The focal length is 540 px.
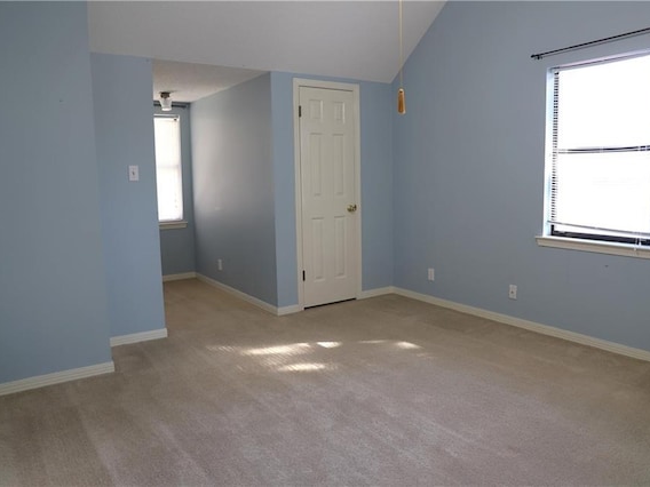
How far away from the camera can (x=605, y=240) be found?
149 inches

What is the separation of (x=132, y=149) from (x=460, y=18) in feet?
9.51

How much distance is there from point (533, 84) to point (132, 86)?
3.02m

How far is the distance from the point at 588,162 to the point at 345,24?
2167 mm

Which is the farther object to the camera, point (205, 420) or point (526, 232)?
point (526, 232)

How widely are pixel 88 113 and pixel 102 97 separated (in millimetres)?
719

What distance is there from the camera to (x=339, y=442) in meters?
2.59

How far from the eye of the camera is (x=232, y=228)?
18.6 ft

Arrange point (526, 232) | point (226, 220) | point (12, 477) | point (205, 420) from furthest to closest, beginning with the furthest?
point (226, 220)
point (526, 232)
point (205, 420)
point (12, 477)

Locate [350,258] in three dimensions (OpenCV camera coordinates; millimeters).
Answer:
(254, 152, 5340)

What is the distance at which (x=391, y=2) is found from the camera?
4359mm

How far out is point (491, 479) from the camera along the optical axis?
2256 mm

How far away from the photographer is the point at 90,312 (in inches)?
137

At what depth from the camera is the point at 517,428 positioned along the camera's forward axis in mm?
2687

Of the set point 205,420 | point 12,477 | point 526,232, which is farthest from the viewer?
point 526,232

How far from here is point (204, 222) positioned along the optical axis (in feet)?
20.9

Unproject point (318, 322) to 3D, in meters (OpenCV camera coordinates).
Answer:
(-0.05, 0.68, 4.62)

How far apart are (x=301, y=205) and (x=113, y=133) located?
1.69m

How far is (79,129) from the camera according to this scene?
3.35 metres

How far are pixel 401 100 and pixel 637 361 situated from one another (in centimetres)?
232

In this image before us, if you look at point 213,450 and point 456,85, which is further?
point 456,85

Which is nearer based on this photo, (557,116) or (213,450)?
(213,450)

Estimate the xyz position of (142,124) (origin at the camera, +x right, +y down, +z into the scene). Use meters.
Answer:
(-1.39, -0.91, 4.15)
